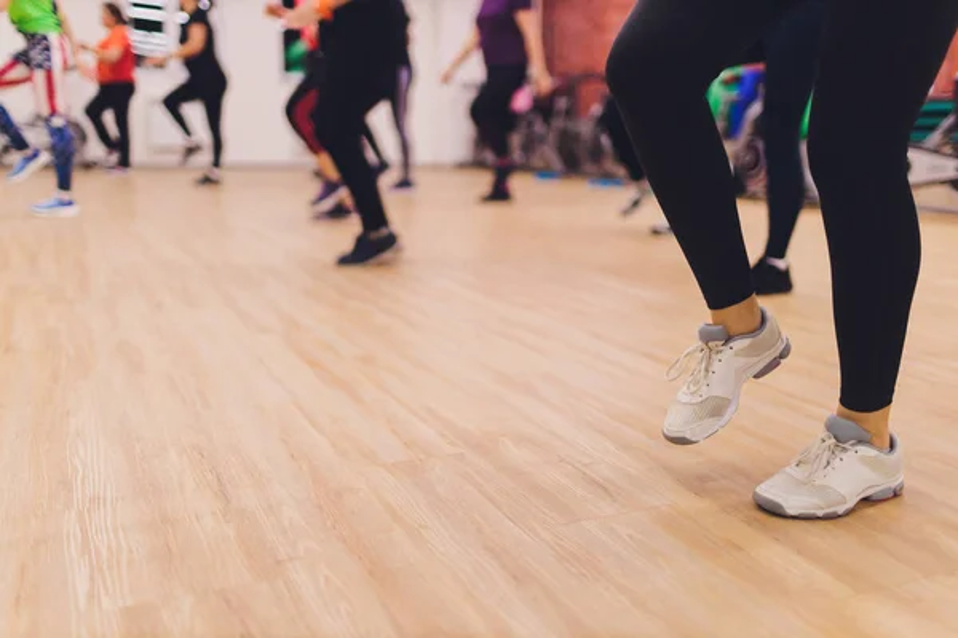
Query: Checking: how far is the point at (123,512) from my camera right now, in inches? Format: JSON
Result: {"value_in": 95.8}
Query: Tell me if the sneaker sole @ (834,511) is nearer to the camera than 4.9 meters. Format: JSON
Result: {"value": true}
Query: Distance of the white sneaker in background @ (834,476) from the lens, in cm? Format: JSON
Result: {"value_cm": 242.1}
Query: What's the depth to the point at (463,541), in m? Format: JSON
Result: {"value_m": 2.350}
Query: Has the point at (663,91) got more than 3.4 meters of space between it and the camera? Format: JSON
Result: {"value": false}
